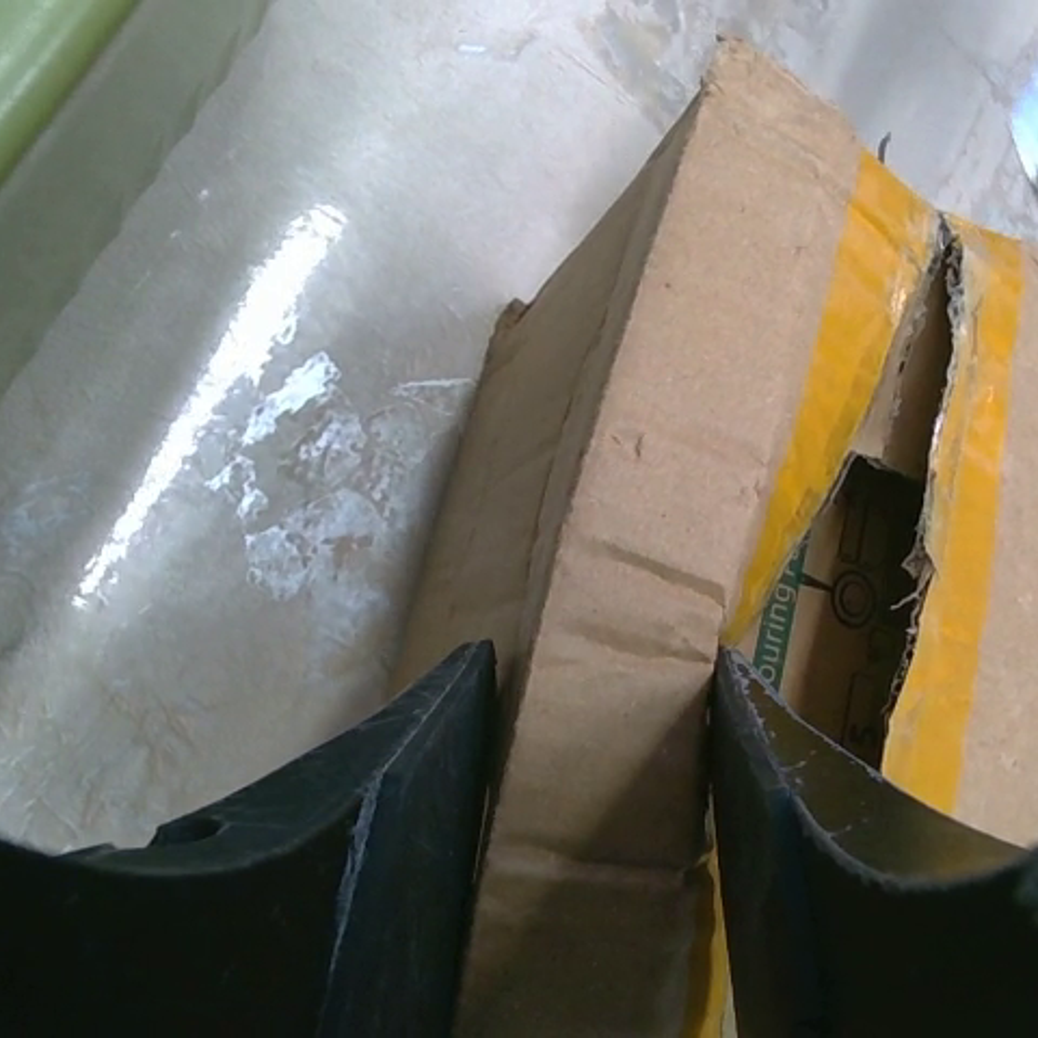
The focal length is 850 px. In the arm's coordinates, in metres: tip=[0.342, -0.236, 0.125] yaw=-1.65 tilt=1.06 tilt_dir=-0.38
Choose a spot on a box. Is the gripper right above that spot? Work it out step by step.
Box: at (740, 336)
Going straight down, the gripper lands at: (599, 665)
Gap right in the picture ≈ 0.016 m
Gap up in the picture ≈ 0.055 m
Picture right, in the arm's axes = (cos(yaw), sin(yaw)) = (cos(-1.65), sin(-1.65)) = (-0.079, -0.997)
Picture up, in the arm's axes = (-sin(yaw), cos(yaw)) = (0.997, -0.079)
Move = gap right × picture right + gap up × picture up = 0.016 × (-0.079, -0.997) + 0.055 × (0.997, -0.079) = (0.054, -0.020) m
Goal = tip + move = (0.342, -0.236) + (0.054, -0.020) = (0.396, -0.256) m
Distance to move = √(0.054² + (-0.020)²) = 0.058 m
Lined up (within 0.02 m)? 0.058 ≥ 0.02, so no
